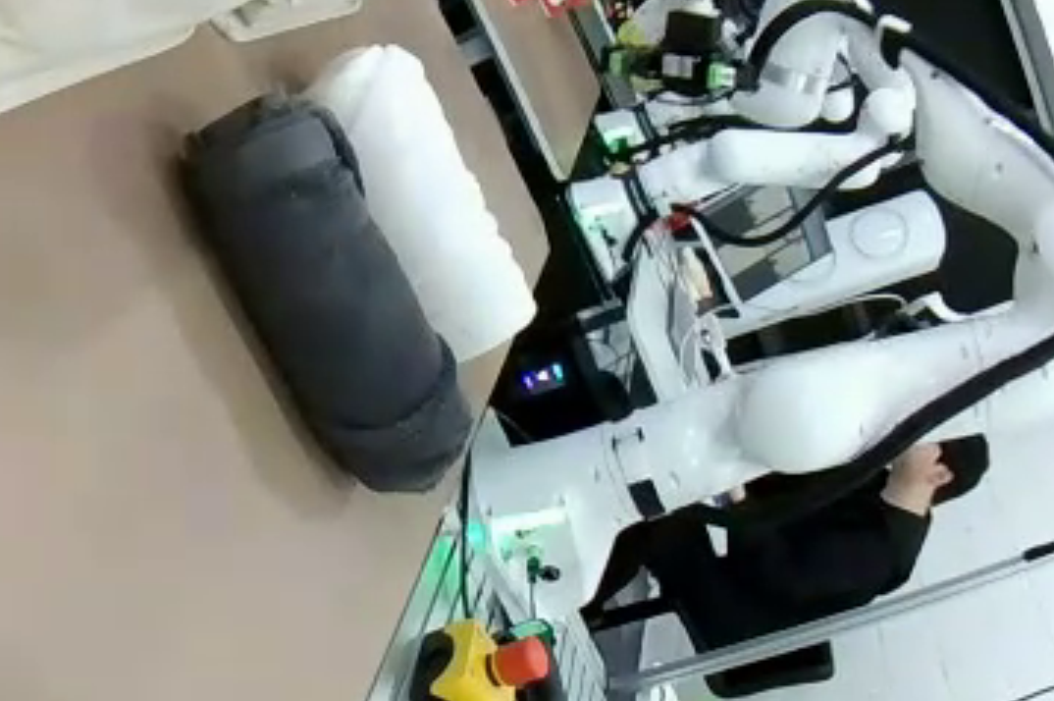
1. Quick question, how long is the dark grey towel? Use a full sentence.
Taking its longest dimension, the dark grey towel measures about 0.207 m.
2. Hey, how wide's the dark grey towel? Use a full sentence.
A grasp on the dark grey towel requires a jaw opening of about 0.075 m.
